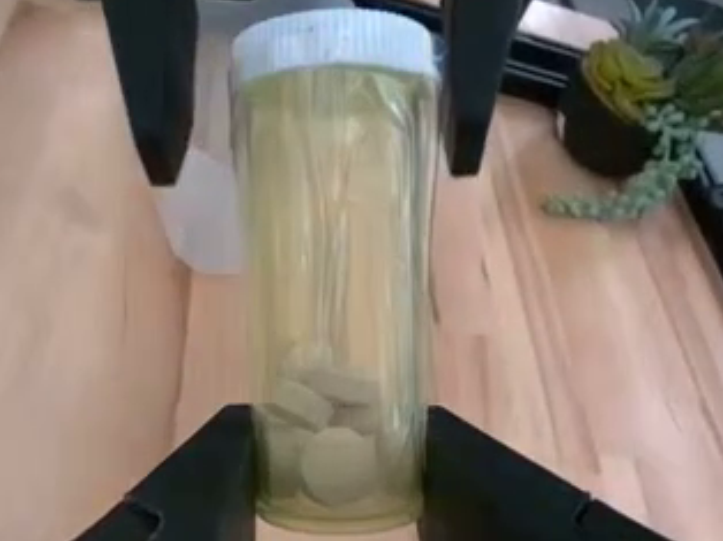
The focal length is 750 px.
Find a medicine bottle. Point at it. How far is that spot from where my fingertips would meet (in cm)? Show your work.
Where the fingertips would meet: at (343, 433), depth ≈ 10.9 cm
Medicine bottle: at (332, 282), depth ≈ 9.2 cm
Ahead = object depth − fingertip depth = 9.2 − 10.9 = -1.7 cm
Right of the fingertips ≈ -0.3 cm
Down from the fingertips ≈ -2.2 cm
Total distance = √(ahead² + right² + down²) = √((-1.7)² + (-0.3)² + (-2.2)²) = 2.8 cm
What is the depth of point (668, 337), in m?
0.48
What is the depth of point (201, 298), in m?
0.39
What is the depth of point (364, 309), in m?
0.09
